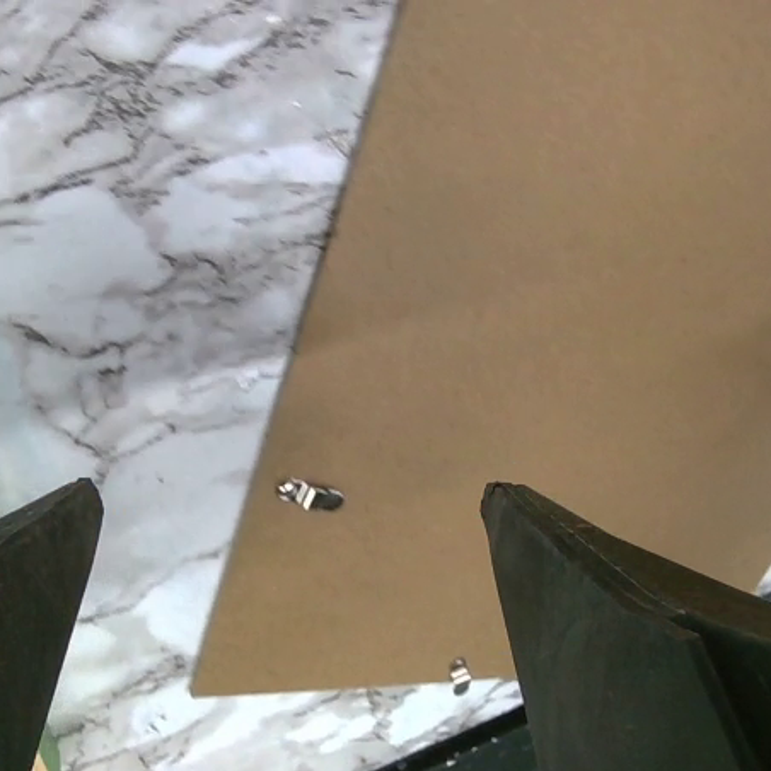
Q: Could you estimate how far the small metal clip located at (323, 498) is from the fingertips of the gripper in inches?
A: Around 2.8 inches, I'd say.
